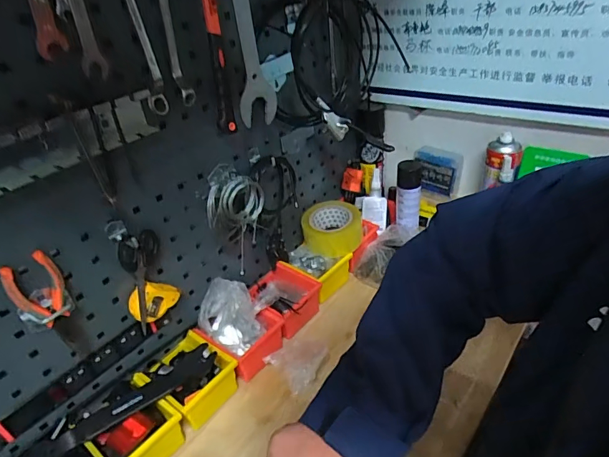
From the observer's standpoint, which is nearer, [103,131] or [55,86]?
[55,86]

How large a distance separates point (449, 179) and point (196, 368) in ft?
2.021

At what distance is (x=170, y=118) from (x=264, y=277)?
0.386 m

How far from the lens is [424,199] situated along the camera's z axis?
0.941 meters

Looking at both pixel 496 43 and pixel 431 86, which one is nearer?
pixel 496 43

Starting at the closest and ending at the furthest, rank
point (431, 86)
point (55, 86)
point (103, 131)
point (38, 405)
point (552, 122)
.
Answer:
point (55, 86) → point (103, 131) → point (38, 405) → point (552, 122) → point (431, 86)

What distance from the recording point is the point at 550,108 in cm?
70.9

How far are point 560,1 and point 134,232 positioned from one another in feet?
2.384

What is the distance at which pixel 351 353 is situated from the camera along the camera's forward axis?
0.425 meters

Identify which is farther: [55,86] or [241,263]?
[241,263]

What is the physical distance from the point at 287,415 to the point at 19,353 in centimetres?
37.3

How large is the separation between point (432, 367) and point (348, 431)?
0.321 ft

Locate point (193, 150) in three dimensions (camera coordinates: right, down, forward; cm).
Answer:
(-16.4, -11.6, 64.9)

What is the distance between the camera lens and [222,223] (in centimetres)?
68.7

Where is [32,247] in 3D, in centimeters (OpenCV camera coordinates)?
(-31.8, 2.3, 52.3)

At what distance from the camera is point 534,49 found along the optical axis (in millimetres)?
686

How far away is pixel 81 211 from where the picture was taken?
1.805 feet

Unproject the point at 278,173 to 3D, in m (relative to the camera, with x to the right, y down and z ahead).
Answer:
(-0.048, -0.103, 0.797)

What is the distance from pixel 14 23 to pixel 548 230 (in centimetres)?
53.1

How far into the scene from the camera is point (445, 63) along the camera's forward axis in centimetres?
79.1

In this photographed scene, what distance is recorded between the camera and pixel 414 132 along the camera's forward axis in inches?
35.77

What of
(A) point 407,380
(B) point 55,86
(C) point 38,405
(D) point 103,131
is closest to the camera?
(A) point 407,380

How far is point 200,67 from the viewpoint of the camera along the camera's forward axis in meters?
0.596
